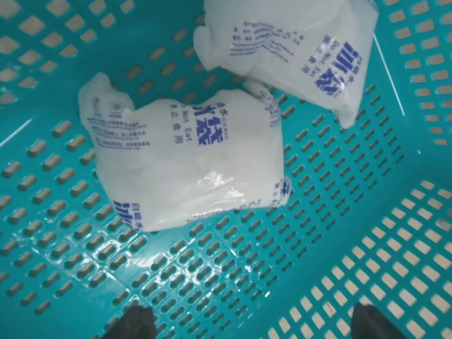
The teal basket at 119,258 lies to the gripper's left.
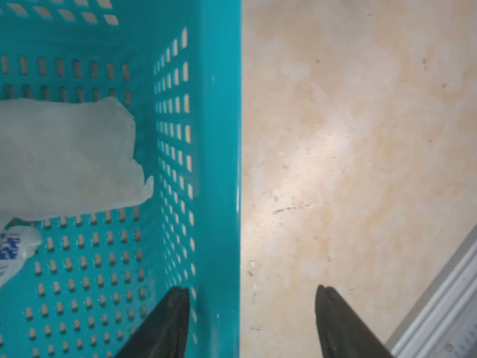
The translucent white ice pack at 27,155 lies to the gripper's left.
